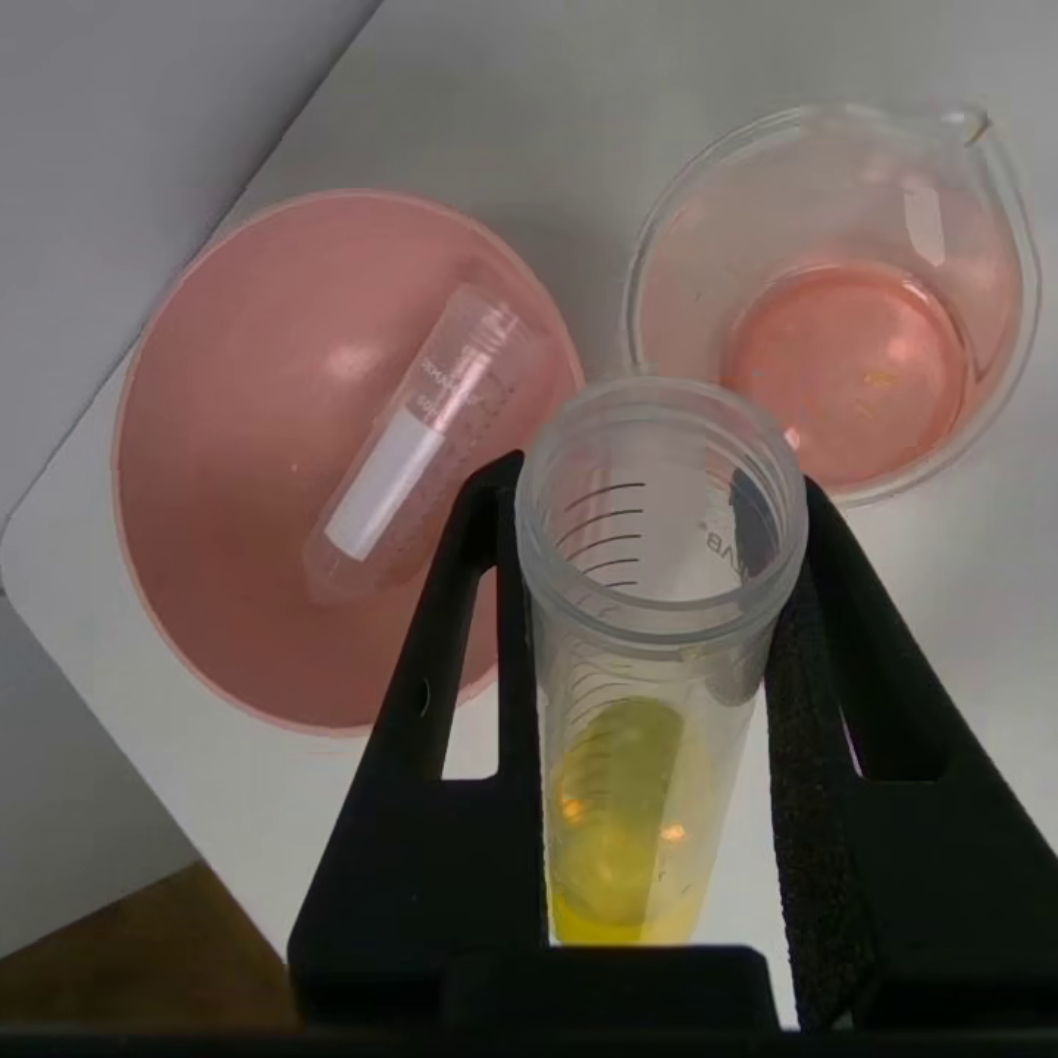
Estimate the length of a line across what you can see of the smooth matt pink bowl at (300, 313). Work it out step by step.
True size: about 14.8 cm
Edge pixels: (179, 654), (453, 212)
Size in the image = sqrt((453 - 179)^2 + (654 - 212)^2) = 520 px
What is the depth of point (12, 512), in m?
0.397
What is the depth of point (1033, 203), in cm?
27.3
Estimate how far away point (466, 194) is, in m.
0.332
